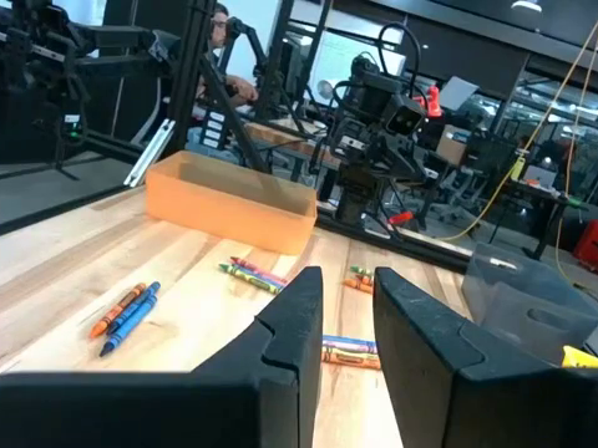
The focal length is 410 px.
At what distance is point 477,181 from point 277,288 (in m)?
3.680

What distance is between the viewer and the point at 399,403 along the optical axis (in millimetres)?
85

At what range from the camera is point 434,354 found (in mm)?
67

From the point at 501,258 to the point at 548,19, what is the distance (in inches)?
144.63

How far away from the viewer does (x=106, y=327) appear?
350mm

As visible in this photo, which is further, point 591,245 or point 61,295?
point 591,245

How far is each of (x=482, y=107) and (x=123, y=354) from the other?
155.64 inches

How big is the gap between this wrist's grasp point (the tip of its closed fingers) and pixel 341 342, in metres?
0.329

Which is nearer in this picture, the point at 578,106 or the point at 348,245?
the point at 348,245

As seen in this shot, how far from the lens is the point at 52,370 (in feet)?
0.981

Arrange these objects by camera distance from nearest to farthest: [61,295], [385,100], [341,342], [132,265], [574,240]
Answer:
[61,295]
[341,342]
[132,265]
[385,100]
[574,240]

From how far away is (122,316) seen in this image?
36.4 centimetres

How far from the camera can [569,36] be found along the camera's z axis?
3.339m

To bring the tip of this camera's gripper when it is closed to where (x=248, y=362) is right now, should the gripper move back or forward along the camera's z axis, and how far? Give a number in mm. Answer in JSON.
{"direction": "back", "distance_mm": 48}

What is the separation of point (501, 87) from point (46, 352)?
403.0 centimetres

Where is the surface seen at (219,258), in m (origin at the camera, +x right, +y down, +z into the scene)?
(-0.102, 0.045, 0.534)

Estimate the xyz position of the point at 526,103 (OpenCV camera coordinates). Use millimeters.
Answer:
(2062, -1090, 3542)

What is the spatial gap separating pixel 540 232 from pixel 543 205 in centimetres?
26.3

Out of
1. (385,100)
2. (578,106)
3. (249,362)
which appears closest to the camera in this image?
(249,362)

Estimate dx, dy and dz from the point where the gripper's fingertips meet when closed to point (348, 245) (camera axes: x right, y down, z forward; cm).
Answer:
(7.1, 2.0, 60.6)

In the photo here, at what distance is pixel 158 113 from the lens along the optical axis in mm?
835

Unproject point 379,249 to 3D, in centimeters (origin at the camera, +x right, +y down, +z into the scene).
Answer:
(15.0, 4.7, 74.9)

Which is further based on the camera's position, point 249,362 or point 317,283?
point 317,283

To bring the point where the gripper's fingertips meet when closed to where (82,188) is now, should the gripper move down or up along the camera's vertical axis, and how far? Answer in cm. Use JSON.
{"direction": "up", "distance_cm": 7.1}

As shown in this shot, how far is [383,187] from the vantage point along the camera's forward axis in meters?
0.730

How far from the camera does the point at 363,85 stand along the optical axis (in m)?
0.603
